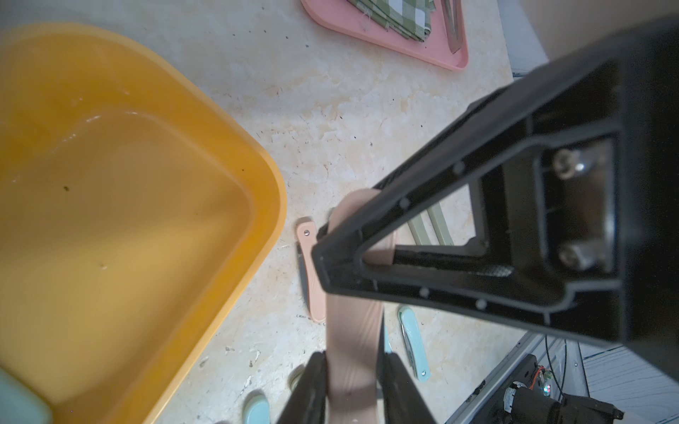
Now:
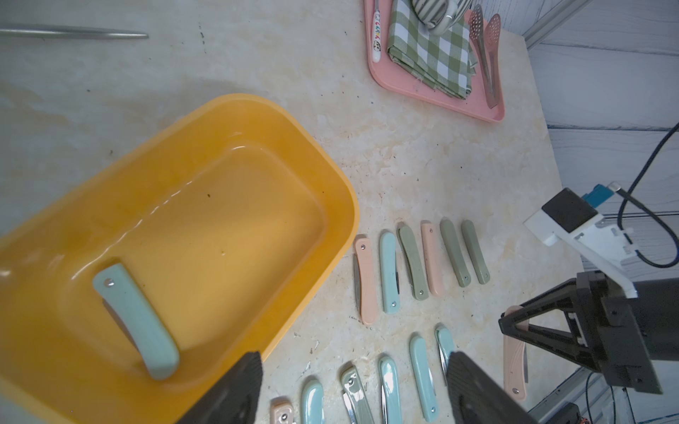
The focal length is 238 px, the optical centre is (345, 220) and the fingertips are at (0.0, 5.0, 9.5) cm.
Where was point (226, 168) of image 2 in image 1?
[92, 147]
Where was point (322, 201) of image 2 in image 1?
[244, 182]
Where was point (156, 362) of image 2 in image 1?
out of view
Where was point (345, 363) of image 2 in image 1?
[296, 368]
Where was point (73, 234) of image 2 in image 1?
out of view
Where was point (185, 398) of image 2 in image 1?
out of view
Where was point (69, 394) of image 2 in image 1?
out of view
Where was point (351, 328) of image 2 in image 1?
[300, 328]
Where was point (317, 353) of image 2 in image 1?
[259, 364]
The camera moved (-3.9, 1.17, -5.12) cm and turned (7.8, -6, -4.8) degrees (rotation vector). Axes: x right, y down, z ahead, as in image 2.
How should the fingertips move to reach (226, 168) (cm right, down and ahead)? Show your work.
Match in image 1: (92, 147)
Lens distortion: small
With the camera's turn undone = (92, 147) rotated by (-7.8, 6, 4.8) degrees = (152, 169)
Parallax in x = 152 - 226 = -74 px
Pixels from centre = 152 - 345 = -193 px
Depth = (focal length · move right - pixels from centre · move ahead) / parallax = (238 · (-3.9) - (-193) · (-5.12)) / (-74) = (-928.2 - 988.16) / (-74) = -1916.36 / (-74) = 25.9 cm
Right of the camera ≈ -12.9 cm
Down from the camera ≈ -5.3 cm
From the fingertips = (right, down, depth) - fingertips = (-12.9, -5.3, 25.9) - (0.0, 5.0, 9.5) = (-12.9, -10.3, 16.4) cm
Between the fingers? no
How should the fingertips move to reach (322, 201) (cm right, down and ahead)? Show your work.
Match in image 1: (244, 182)
Lens distortion: small
With the camera's turn undone = (244, 182) rotated by (-7.8, 6, 4.8) degrees = (275, 209)
Parallax in x = 275 - 322 = -47 px
Pixels from centre = 275 - 345 = -70 px
Depth = (focal length · move right - pixels from centre · move ahead) / parallax = (238 · (-3.9) - (-70) · (-5.12)) / (-47) = (-928.2 - 358.4) / (-47) = -1286.6 / (-47) = 27.4 cm
Right of the camera ≈ -2.6 cm
Down from the camera ≈ -2.0 cm
From the fingertips = (right, down, depth) - fingertips = (-2.6, -2.0, 27.4) - (0.0, 5.0, 9.5) = (-2.6, -7.0, 17.9) cm
Between the fingers? no
